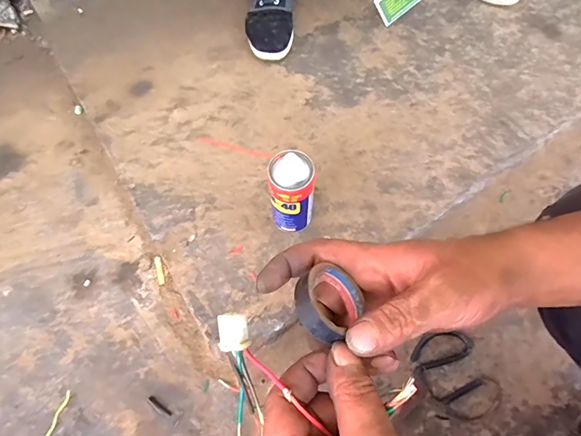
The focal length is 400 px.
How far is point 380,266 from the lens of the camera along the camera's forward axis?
25.9cm

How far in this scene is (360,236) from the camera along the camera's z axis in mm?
667

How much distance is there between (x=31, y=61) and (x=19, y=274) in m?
0.531

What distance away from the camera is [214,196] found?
70.4 cm

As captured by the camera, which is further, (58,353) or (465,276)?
(58,353)

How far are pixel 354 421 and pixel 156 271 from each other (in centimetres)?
54.1

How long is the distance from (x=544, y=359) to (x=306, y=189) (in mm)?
438

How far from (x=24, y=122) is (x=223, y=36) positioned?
452mm

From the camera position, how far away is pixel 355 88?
2.657 ft

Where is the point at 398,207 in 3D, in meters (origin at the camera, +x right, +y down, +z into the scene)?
(0.186, -0.017, 0.693)

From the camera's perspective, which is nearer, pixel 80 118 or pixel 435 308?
pixel 435 308

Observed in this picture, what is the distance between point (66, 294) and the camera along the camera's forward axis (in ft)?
2.206

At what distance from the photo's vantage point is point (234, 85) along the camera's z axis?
0.811 m

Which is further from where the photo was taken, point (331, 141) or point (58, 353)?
point (331, 141)

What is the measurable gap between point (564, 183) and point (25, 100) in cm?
108.6

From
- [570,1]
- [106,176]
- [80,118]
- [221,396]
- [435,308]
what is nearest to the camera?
[435,308]

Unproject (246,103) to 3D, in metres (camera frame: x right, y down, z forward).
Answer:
(-0.085, -0.225, 0.793)

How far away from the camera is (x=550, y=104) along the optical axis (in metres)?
0.799

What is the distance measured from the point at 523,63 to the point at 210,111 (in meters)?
0.655

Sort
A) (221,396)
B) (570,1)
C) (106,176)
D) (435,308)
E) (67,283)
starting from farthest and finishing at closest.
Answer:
(570,1)
(106,176)
(67,283)
(221,396)
(435,308)

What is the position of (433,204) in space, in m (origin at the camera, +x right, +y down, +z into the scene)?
(0.246, -0.023, 0.695)

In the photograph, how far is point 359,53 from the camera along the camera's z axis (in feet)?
2.795

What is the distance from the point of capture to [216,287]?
2.072 ft
